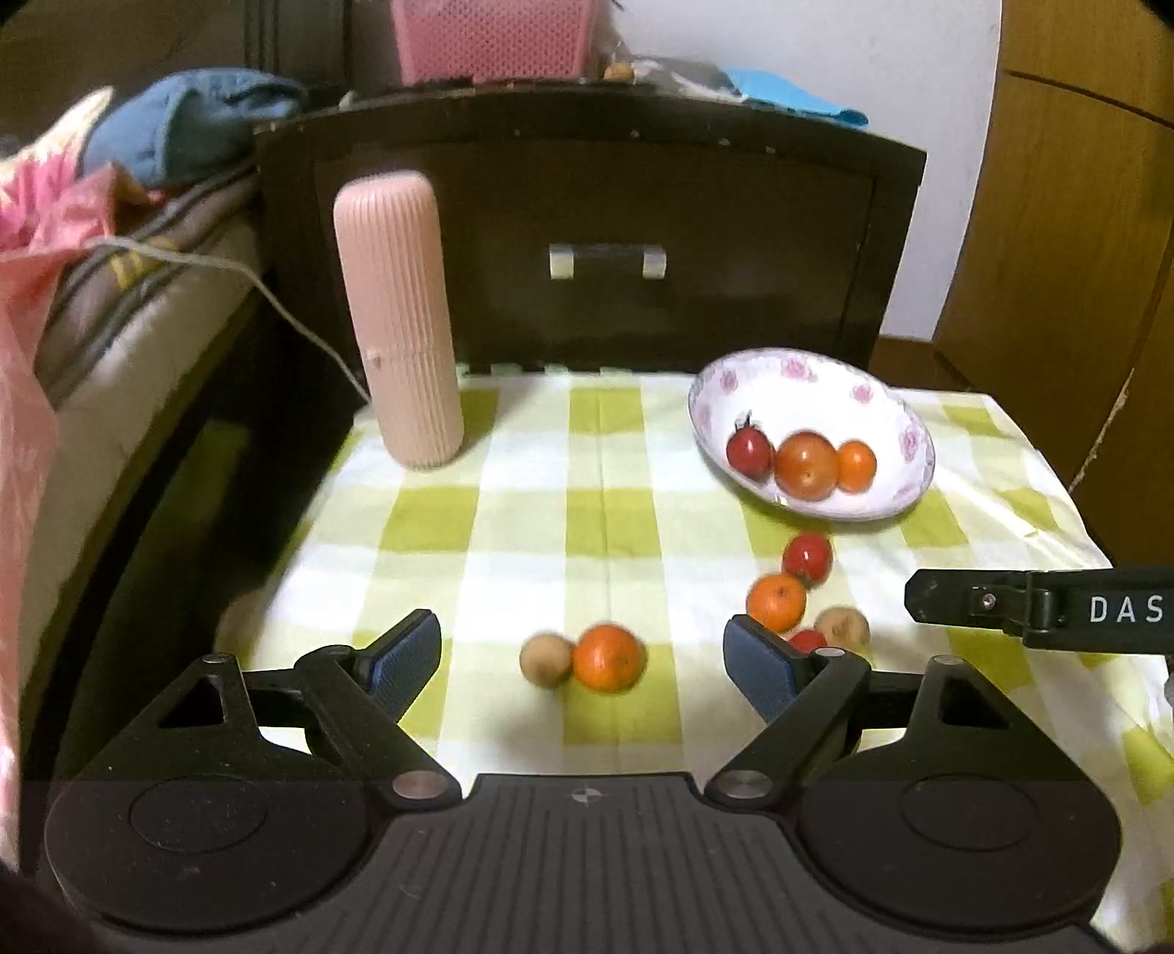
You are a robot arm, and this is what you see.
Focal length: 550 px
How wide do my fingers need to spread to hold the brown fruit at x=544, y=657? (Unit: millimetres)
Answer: About 24 mm.
